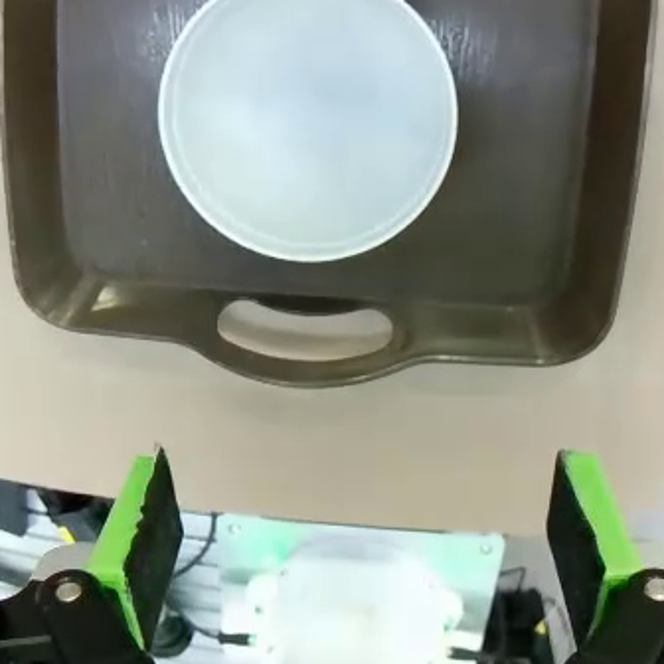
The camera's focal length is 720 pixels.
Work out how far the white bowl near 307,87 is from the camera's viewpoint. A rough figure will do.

0.31 m

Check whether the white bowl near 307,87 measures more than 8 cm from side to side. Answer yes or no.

Yes

